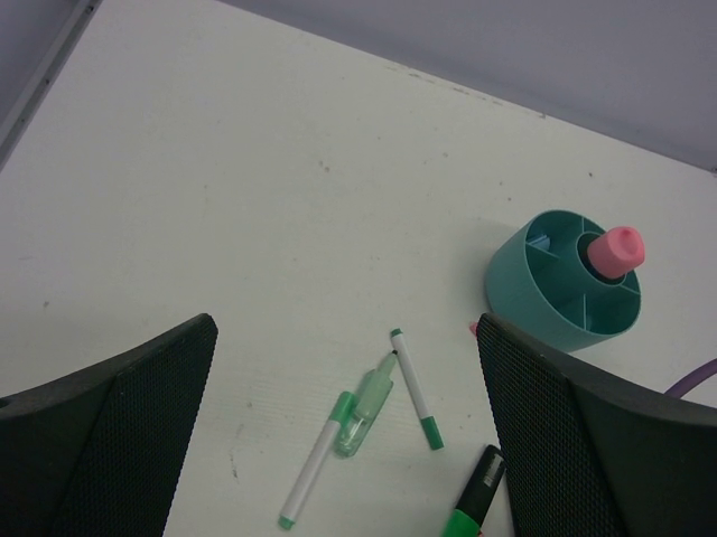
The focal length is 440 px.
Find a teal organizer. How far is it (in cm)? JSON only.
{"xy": [527, 289], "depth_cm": 43.5}
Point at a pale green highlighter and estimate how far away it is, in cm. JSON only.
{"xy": [369, 411], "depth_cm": 40.5}
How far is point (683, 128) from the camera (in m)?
0.78
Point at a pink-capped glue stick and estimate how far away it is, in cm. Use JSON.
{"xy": [616, 250], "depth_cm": 40.1}
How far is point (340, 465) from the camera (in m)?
0.39
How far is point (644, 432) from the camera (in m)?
0.06
